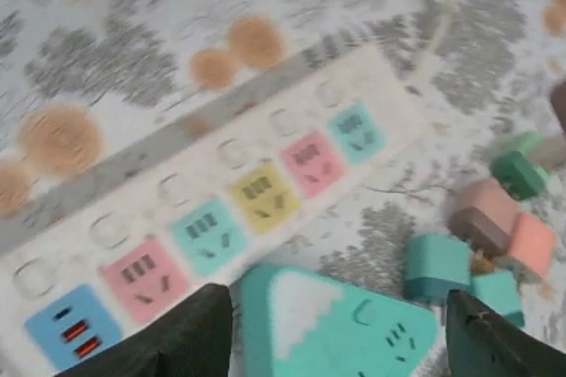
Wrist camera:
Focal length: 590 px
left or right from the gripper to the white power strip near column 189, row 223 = left
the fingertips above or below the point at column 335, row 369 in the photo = above
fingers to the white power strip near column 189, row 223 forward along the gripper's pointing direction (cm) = 12.6
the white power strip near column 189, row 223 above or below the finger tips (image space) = above
